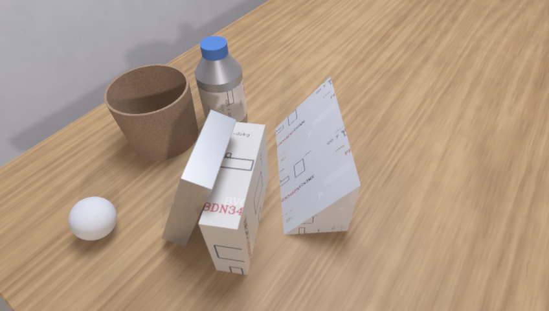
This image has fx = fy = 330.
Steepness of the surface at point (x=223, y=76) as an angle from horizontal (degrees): 57
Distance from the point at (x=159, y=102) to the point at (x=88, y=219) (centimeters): 18.9
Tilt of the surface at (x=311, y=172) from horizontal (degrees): 50
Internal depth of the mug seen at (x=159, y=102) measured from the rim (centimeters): 7.5
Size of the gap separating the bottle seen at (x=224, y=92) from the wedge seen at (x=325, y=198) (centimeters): 4.0
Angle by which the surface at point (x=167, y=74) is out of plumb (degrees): 2
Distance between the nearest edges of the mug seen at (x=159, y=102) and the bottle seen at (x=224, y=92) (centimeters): 0.8
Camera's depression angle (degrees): 49
